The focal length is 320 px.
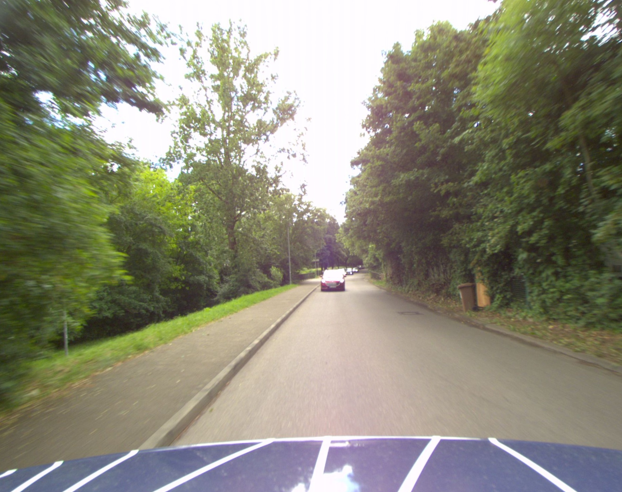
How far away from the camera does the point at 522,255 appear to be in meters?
7.19

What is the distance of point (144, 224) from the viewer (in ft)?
94.8

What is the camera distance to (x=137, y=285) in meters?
28.5

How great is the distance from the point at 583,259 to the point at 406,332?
4.11 metres

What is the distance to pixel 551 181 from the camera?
6307mm

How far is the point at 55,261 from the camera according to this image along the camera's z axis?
3102mm

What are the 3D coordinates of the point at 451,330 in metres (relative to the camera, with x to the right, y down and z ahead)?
(3.79, 2.27, 8.26)

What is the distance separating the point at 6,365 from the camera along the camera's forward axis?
11.7 feet

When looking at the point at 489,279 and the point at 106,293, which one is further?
the point at 489,279

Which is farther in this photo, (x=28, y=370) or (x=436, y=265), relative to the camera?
(x=436, y=265)

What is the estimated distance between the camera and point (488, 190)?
345 inches

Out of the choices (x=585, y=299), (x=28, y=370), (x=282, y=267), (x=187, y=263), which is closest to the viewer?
(x=28, y=370)

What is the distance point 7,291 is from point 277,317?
790cm

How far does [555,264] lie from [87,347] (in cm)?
2490

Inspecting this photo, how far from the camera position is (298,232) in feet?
123

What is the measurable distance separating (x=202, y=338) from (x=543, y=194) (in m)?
8.21

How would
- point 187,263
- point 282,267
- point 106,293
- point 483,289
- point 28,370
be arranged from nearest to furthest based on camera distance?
point 106,293
point 28,370
point 483,289
point 282,267
point 187,263

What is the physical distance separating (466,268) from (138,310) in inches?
1006

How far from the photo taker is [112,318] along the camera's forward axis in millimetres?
25235

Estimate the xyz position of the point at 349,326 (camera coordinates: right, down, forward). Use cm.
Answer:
(118, 240, 935)

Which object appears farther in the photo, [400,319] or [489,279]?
[400,319]

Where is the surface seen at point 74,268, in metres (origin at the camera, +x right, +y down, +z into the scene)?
(-2.38, 0.24, 3.38)

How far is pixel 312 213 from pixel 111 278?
37456 mm
